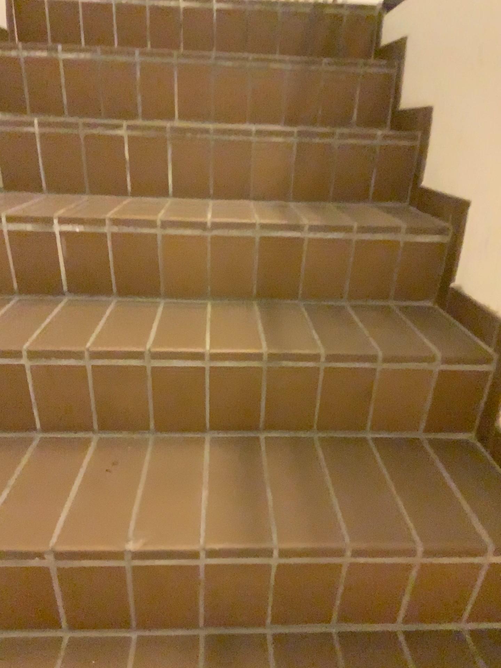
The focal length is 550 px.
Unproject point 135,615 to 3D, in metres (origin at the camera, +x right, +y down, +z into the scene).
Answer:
(-0.17, 0.44, 0.83)

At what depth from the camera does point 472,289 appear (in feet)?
3.60

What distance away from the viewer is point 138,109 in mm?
1539

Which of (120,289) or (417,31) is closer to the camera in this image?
(120,289)

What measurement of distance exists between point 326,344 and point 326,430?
0.18 metres

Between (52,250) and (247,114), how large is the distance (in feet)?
2.38

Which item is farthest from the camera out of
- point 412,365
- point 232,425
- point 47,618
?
point 232,425

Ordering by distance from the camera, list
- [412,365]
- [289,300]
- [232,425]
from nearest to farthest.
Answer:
[412,365], [232,425], [289,300]

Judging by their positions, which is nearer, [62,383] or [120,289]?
[62,383]

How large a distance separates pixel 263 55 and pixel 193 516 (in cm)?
136

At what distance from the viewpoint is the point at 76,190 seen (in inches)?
54.4

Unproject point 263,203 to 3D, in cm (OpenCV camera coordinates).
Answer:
(3, -29, 129)

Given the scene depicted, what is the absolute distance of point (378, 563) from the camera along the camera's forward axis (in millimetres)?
798

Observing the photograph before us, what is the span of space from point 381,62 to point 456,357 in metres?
1.00

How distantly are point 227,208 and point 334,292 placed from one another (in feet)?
0.99

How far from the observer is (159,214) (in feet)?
3.82

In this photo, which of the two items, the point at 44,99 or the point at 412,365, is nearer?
the point at 412,365

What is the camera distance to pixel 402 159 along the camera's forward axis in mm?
1395

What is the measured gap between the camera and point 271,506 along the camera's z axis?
867 mm

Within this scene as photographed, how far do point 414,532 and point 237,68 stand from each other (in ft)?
4.34

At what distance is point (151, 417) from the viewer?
103cm

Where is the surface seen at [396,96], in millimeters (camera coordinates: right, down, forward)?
(428, -670, 1601)

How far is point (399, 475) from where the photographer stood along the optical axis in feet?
3.14
